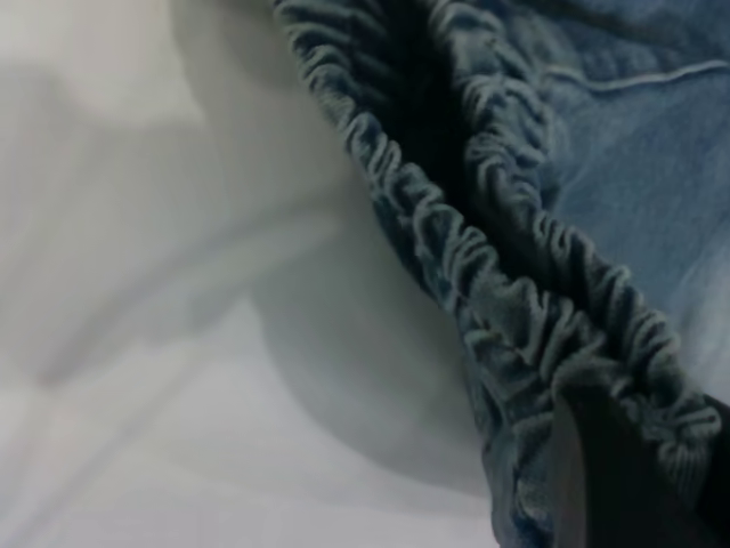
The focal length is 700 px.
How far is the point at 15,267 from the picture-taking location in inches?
7.23

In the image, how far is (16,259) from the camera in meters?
0.18

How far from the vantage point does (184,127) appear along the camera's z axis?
0.652ft

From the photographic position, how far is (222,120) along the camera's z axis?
8.06 inches

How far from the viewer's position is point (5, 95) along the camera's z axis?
0.17 meters
